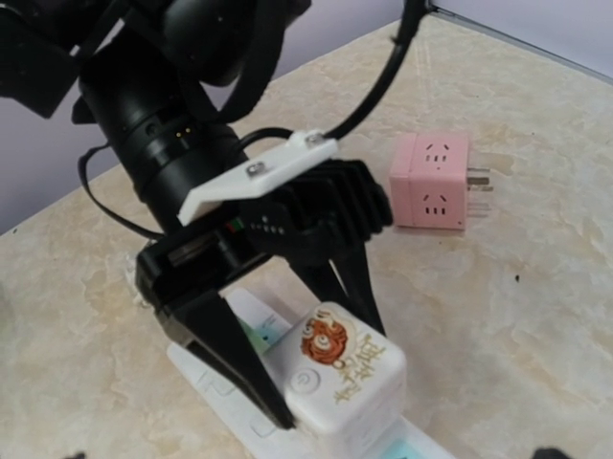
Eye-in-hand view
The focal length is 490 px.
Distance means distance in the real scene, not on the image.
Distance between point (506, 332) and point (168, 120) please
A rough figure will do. 26 cm.
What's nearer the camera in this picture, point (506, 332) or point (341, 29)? Point (506, 332).
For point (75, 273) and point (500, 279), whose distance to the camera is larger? Point (75, 273).
